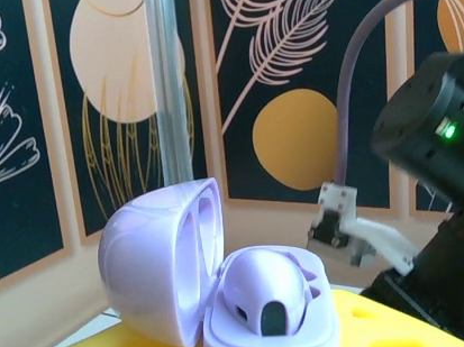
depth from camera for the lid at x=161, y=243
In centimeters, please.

It's roughly 6.5 centimeters from the lens.

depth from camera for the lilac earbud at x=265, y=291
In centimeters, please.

It's roughly 6.4 centimeters from the lens.

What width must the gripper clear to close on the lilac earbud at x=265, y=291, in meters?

Best guess: 0.014 meters.

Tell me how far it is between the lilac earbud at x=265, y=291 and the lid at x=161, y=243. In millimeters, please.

It's about 17 millimeters.

